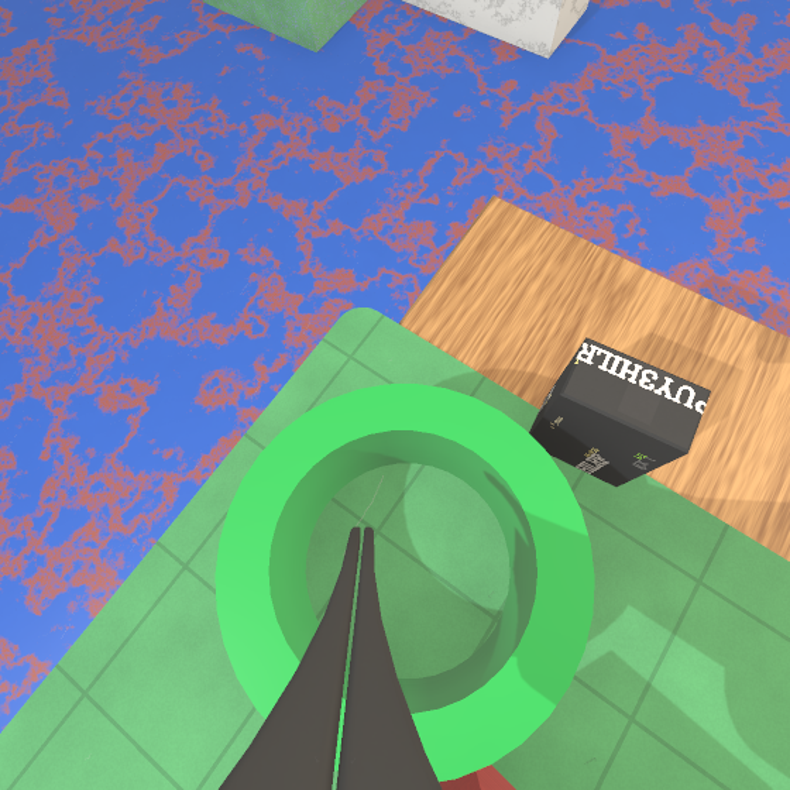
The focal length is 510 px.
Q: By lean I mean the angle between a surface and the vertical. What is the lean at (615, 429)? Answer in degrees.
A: 0°
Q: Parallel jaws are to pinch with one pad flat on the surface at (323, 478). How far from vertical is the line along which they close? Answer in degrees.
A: 90°
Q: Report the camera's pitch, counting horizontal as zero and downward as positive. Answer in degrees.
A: 70°
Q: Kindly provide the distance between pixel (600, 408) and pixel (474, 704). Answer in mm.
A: 86 mm
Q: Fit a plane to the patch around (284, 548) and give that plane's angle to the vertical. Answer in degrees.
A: 0°
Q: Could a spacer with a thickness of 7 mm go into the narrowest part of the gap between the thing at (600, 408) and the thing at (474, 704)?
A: yes
